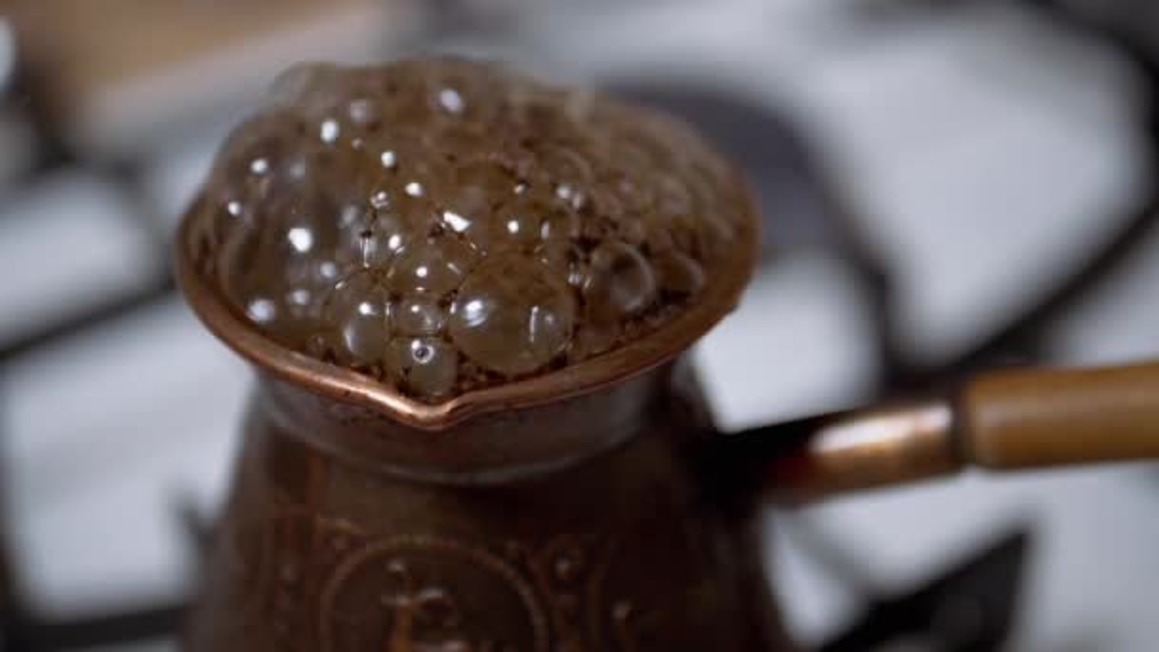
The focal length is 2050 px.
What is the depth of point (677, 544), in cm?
28.4
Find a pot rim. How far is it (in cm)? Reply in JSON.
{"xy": [479, 399], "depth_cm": 25.4}
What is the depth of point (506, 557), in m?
0.27
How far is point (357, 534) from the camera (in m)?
0.28
